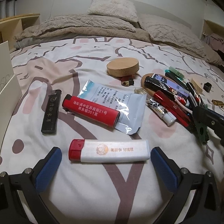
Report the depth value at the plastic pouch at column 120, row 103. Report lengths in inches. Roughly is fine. 5
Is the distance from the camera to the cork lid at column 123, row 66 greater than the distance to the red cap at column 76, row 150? Yes
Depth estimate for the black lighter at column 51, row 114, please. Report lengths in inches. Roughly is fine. 5
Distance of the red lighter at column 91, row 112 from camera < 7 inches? Yes
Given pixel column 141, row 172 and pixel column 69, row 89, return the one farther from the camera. pixel column 69, row 89
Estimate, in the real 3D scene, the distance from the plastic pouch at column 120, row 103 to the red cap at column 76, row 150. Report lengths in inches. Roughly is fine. 3
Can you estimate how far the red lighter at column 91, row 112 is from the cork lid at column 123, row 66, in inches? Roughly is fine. 5
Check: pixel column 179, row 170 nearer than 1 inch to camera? No
